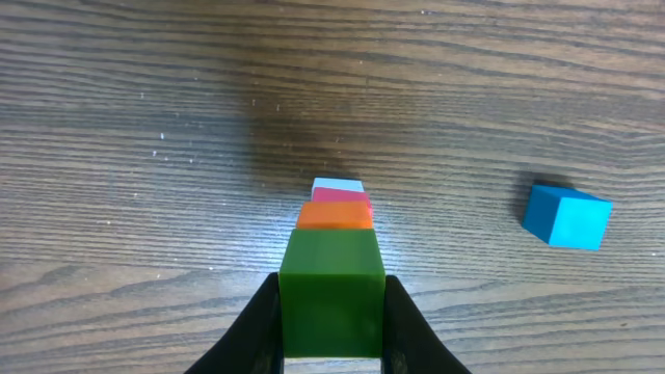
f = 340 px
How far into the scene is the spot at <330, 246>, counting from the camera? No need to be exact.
approximately 10 cm
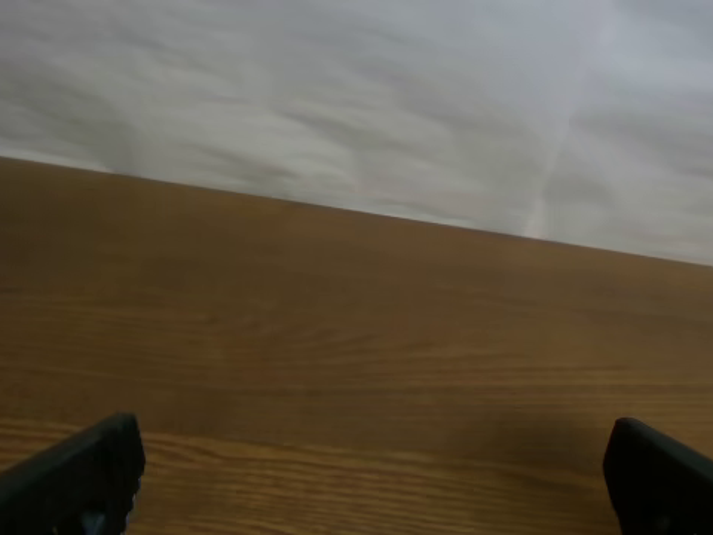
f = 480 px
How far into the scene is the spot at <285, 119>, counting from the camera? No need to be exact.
approximately 59 cm
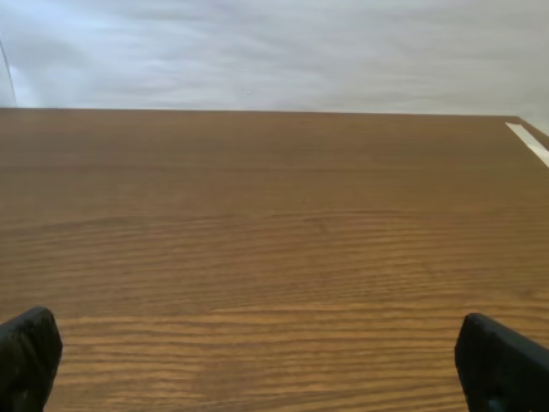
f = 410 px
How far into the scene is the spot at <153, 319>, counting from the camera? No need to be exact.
approximately 30 cm
